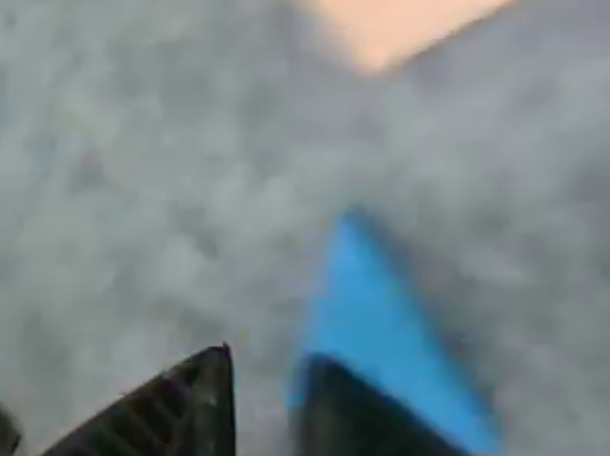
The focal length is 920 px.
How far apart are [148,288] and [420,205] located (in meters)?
0.046

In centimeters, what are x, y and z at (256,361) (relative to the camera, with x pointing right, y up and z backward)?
(-0.8, -2.2, -15.4)

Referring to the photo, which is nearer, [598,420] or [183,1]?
[183,1]

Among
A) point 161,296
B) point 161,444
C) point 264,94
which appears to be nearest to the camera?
point 161,444

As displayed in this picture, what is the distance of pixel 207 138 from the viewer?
0.132 meters

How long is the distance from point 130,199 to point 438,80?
50 millimetres

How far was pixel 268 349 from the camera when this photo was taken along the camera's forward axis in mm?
152

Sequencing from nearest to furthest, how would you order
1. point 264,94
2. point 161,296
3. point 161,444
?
point 161,444 → point 264,94 → point 161,296

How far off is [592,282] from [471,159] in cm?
2.8

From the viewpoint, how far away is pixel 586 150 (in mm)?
127

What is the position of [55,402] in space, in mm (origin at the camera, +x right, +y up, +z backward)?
(-45, -31, -165)

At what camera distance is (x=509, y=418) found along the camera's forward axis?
0.155 meters

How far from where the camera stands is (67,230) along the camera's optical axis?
0.144 metres

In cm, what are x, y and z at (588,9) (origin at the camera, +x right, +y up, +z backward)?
(3.5, 2.7, -11.6)

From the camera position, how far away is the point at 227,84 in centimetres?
12.7

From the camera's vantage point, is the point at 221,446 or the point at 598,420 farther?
the point at 598,420

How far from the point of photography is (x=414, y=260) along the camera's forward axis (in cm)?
14.0

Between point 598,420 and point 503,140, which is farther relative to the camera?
point 598,420

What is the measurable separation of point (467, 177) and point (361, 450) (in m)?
0.044

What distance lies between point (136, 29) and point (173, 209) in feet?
0.095

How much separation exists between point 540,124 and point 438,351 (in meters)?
0.039

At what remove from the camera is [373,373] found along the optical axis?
14.2 cm

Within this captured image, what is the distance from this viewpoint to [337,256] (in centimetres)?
13.2
